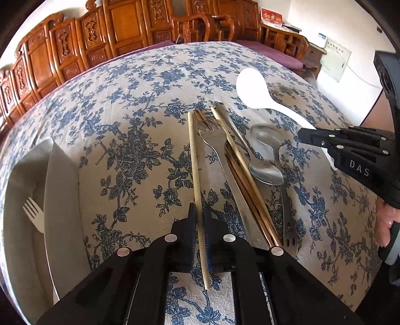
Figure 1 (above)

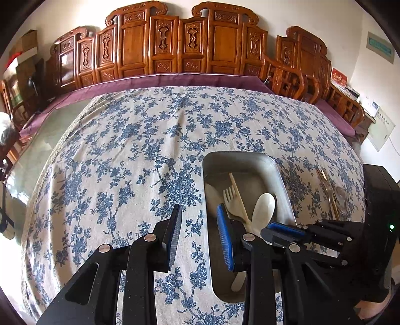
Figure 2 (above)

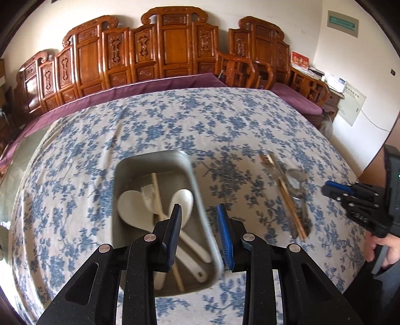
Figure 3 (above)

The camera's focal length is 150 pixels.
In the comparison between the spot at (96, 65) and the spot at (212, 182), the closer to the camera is the spot at (212, 182).
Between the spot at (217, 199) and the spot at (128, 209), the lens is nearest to the spot at (128, 209).
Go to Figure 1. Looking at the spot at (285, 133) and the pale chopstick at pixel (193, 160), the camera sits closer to the pale chopstick at pixel (193, 160).
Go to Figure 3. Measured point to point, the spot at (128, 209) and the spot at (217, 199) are 145 millimetres apart.
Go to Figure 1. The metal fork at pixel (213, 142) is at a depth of 156 millimetres.
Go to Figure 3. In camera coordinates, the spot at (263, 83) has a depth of 822 millimetres.
